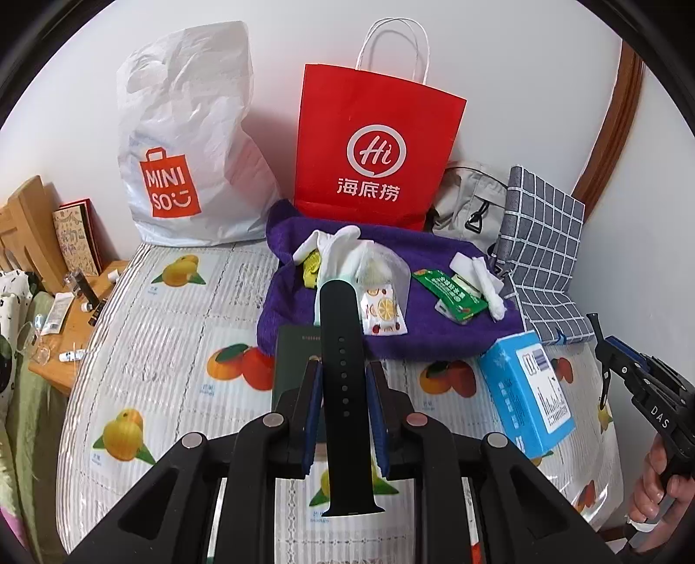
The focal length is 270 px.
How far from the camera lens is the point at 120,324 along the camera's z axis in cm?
26.5

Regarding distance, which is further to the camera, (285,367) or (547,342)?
(547,342)

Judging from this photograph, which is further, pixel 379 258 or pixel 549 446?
pixel 379 258

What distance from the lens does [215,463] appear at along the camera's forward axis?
0.061 metres

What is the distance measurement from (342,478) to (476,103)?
582 millimetres

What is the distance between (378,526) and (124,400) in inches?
11.84

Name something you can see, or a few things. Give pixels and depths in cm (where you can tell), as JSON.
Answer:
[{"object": "fruit-print cover", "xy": [174, 347], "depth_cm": 26.7}, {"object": "green box", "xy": [292, 360], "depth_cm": 22.4}, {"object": "fruit-print packet", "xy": [384, 312], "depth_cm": 31.9}, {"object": "wooden side table", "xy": [70, 312]}, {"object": "white Miniso bag", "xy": [186, 151], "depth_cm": 22.8}, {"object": "long black watch strap", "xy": [341, 321], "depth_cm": 13.9}]

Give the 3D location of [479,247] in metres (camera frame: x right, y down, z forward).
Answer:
(0.254, -0.099, 0.443)

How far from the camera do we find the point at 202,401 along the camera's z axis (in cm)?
23.8

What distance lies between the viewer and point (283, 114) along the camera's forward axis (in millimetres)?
371

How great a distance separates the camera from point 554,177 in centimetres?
46.3

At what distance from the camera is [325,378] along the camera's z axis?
0.395 feet

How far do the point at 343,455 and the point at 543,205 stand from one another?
1.662 feet

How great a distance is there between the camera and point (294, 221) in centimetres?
39.5

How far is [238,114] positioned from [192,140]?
0.059 m

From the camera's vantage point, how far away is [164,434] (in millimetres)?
203

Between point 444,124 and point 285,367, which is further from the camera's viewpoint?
point 444,124

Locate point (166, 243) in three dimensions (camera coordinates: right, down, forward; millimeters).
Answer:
(-286, -93, 356)
